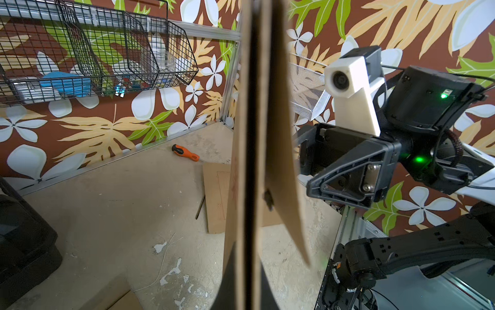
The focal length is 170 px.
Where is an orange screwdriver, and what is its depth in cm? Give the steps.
Position in the image: (179, 150)
Edges: (171, 148), (199, 157)
Size in pixels = sqrt((199 - 171)^2 + (157 - 148)^2) = 29 px
Actual size: about 10.9 cm
Distance = focal length * actual size / size in pixels = 170 * 10.9 / 29 = 63.9 cm
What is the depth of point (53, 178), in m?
0.495
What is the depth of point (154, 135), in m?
0.709
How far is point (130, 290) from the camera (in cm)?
36.0
